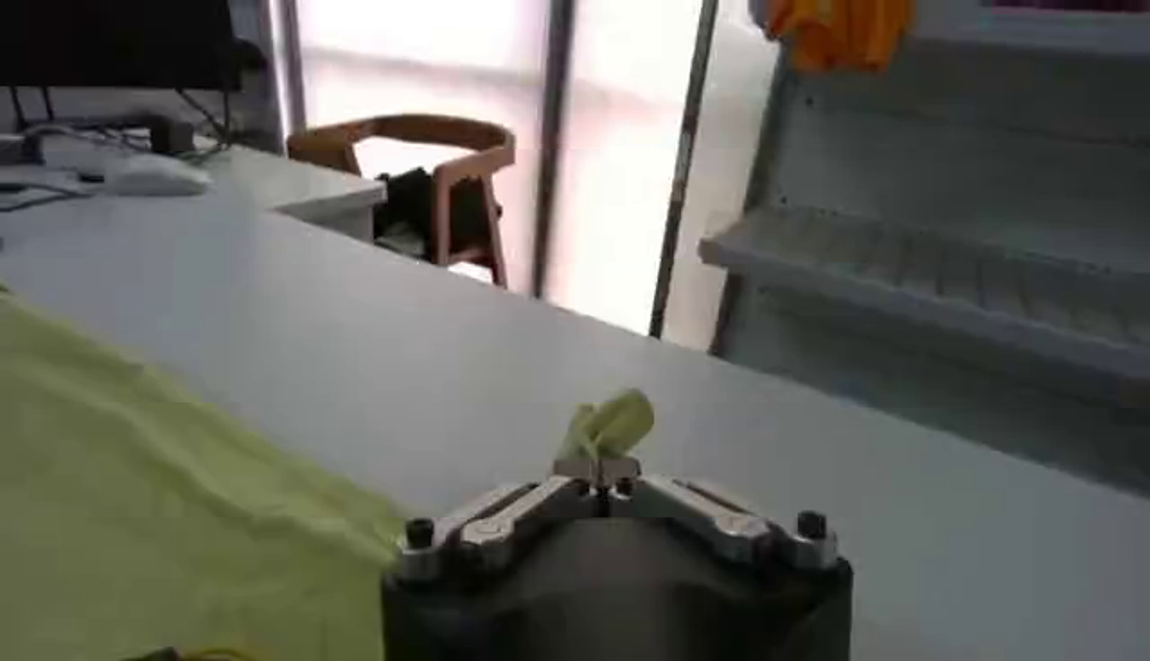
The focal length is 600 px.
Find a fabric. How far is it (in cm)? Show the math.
Pixel: (845, 33)
Edge pixels: (771, 35), (901, 35)
Span in pixels = 901 − 771 = 130 px
Physical span ≈ 16.5 cm
Distance from the camera = focal length × physical span / span in pixels = 600 × 16.5 / 130 = 76.2 cm
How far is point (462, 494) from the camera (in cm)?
29.8
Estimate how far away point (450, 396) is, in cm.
37.9
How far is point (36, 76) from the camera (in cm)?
81.1
